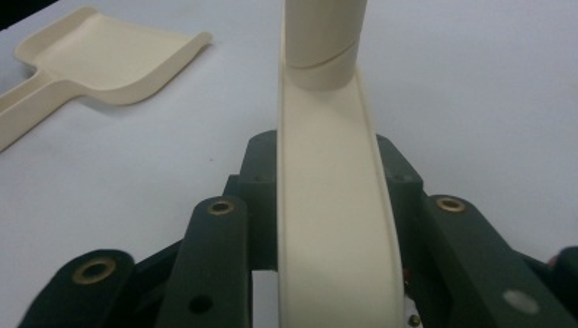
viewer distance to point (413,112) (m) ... 0.204
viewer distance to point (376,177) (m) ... 0.076
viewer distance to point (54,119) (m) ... 0.256
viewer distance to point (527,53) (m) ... 0.223
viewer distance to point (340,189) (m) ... 0.074
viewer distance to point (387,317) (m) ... 0.061
